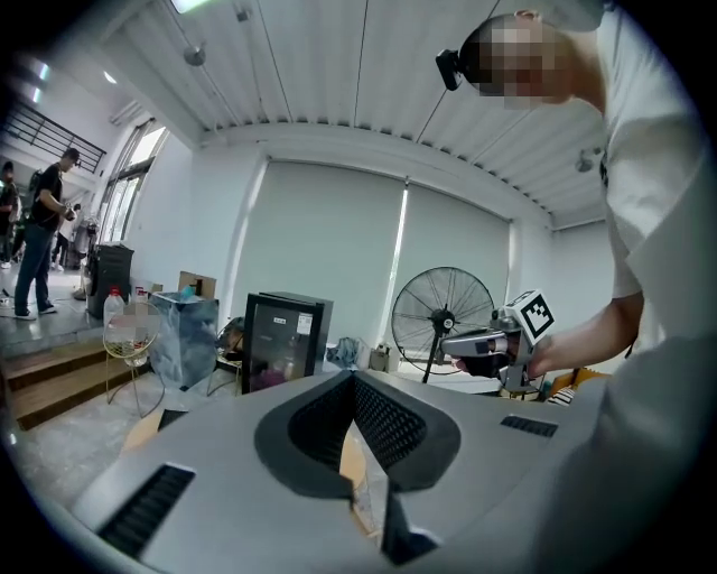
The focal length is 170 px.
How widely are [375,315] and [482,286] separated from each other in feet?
3.627

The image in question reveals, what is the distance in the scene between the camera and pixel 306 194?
176.9cm

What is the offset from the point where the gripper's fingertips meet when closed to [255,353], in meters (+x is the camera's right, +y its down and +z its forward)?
(-0.540, 0.297, 0.674)

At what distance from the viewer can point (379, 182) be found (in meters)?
1.836

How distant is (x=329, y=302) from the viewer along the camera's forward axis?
1.132 meters

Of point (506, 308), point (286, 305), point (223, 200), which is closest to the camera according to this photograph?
point (506, 308)

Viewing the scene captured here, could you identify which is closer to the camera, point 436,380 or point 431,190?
point 436,380

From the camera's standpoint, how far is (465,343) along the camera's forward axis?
9.34 inches

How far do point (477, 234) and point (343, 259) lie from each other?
1.829m

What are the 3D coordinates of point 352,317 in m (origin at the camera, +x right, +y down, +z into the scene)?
(-0.053, 0.338, 1.846)

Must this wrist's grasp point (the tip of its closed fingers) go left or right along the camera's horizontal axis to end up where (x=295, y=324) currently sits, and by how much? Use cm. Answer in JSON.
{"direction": "left", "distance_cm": 31.6}

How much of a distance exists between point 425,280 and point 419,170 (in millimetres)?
1466

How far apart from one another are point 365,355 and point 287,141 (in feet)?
8.344

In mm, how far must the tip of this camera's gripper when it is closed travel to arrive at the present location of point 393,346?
1754

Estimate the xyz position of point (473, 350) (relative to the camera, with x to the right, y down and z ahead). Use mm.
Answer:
(187, 102, 233)

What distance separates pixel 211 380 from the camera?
126.7 centimetres

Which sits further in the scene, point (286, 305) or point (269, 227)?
point (269, 227)

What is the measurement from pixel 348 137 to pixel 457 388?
320.6 cm

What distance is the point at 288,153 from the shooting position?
1.670m

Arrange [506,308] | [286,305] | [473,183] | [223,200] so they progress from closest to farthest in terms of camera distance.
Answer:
1. [506,308]
2. [286,305]
3. [223,200]
4. [473,183]

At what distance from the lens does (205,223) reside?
1475mm

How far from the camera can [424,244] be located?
1.894 m

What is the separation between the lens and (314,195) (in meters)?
1.776

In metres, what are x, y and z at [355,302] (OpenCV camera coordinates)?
(-0.016, 0.164, 1.844)

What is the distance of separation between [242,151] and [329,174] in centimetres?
115.5

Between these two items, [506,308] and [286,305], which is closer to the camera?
[506,308]

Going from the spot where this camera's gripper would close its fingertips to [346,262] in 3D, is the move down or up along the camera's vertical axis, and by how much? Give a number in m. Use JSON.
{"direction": "up", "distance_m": 0.317}
